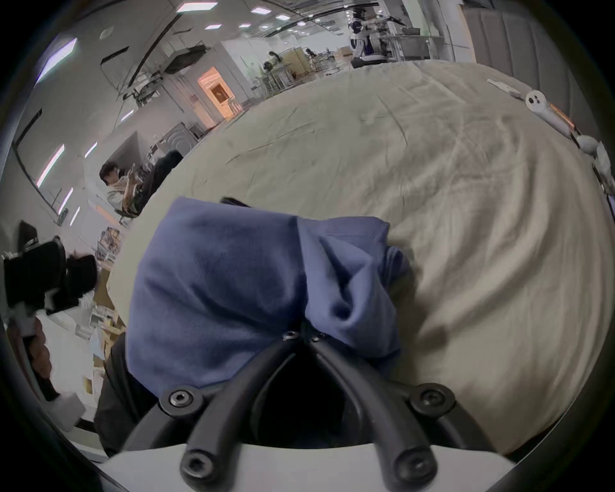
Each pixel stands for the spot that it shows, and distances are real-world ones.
A straight line from pixel (191, 160) to pixel (363, 228) would be 85.1 cm long.
Comparing how far pixel (422, 374) and pixel (377, 114) are from the camera, the nearer is pixel (422, 374).
The Euclidean distance from pixel (450, 264) to pixel (422, 374) measures 6.6 cm.
